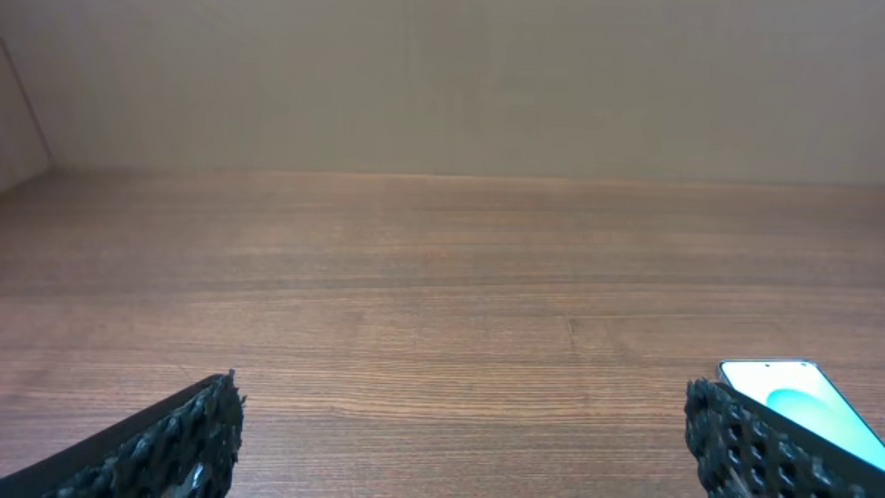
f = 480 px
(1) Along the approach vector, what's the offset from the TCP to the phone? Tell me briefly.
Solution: The approach depth from the fingertips to the phone is about 6.7 in.
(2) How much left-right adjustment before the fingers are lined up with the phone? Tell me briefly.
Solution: To be in line with the phone, the fingertips should slide 8.2 in right.
